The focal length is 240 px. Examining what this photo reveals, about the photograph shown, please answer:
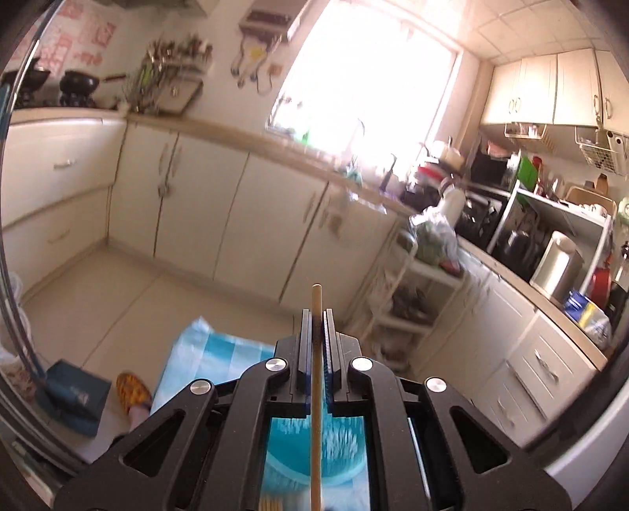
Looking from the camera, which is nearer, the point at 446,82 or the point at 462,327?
the point at 462,327

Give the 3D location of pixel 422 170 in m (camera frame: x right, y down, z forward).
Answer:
(0.648, -0.504, 1.256)

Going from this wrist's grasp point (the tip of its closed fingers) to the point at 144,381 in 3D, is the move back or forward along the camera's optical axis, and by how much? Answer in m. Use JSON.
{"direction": "forward", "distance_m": 0.464}

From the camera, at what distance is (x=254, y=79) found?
1211 mm

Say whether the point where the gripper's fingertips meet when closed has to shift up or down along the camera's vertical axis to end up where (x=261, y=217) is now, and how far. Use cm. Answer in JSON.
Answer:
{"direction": "up", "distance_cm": 20.5}

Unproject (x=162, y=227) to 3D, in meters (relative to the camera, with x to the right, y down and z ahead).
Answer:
(-0.748, -0.140, 1.038)

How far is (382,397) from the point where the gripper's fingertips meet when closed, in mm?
72

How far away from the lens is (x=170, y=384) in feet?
0.978

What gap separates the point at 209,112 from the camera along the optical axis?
4.136 ft

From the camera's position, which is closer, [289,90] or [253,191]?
[253,191]

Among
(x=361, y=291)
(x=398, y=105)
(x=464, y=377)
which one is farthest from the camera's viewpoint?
(x=398, y=105)

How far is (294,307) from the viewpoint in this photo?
1.246 meters

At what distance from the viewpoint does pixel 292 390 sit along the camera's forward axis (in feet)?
0.238

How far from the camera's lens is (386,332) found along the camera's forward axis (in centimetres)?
111.3

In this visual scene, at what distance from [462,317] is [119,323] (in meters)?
1.478

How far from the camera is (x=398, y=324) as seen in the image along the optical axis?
1.004 m

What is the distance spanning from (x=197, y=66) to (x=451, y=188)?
67.15 inches

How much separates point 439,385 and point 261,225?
1.051 meters

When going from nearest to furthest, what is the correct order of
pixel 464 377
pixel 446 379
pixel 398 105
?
pixel 464 377 → pixel 446 379 → pixel 398 105

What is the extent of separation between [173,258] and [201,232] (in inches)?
9.30

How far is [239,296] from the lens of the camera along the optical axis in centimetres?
121.6

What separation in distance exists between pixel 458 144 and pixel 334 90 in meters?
0.950

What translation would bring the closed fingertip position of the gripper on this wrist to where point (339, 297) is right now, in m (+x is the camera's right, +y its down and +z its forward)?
(0.142, 0.178, 1.094)

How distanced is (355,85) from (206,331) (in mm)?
1667

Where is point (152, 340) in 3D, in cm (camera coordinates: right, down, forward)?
(-63.2, 33.5, 76.1)

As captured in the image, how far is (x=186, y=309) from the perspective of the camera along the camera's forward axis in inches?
39.47

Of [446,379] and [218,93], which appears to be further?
[218,93]
